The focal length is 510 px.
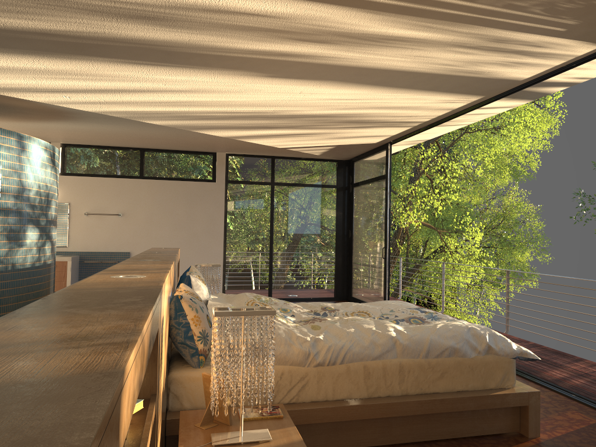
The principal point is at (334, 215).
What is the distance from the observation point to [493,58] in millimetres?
3416

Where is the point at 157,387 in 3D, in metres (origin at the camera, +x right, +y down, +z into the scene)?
(-0.56, 0.55, 1.64)

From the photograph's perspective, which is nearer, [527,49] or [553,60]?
[527,49]

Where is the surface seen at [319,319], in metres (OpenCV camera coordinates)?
(-0.09, 0.66, 3.25)

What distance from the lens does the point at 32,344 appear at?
0.86 meters

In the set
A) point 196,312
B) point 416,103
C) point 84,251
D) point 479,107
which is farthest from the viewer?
point 84,251

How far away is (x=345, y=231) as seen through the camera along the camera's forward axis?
9111 mm

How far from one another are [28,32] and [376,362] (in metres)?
2.28

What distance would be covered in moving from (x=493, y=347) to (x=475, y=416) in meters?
0.41

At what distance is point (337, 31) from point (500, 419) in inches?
93.5

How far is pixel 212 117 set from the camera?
4.10 meters

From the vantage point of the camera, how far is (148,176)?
822 centimetres

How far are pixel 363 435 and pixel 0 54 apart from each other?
256 cm

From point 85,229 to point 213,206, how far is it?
6.35ft

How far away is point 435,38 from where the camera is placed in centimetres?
282

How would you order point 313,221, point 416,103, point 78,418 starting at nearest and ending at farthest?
point 78,418, point 416,103, point 313,221

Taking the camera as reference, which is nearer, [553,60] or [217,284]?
[553,60]

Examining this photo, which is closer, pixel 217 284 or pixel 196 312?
pixel 196 312

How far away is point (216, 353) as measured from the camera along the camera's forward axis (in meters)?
1.98

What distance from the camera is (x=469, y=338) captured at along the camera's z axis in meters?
3.09

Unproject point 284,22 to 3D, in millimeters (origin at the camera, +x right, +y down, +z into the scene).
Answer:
(-219, -865, 2302)

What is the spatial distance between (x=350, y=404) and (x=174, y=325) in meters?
1.01

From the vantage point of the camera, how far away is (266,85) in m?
3.35
